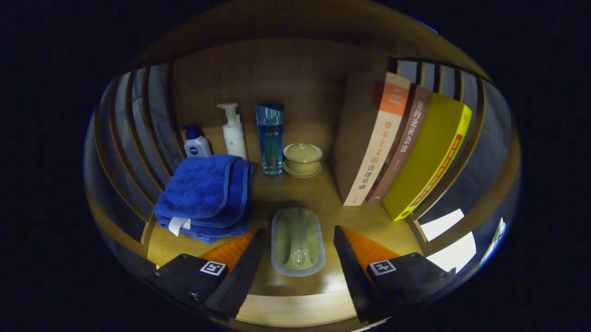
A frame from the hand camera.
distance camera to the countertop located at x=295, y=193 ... 30.5 centimeters
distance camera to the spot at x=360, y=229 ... 23.6 centimeters
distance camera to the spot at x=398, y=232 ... 22.2 centimeters
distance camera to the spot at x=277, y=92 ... 27.3 centimeters
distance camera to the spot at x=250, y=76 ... 23.9 centimeters
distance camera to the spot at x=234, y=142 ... 30.2 centimeters
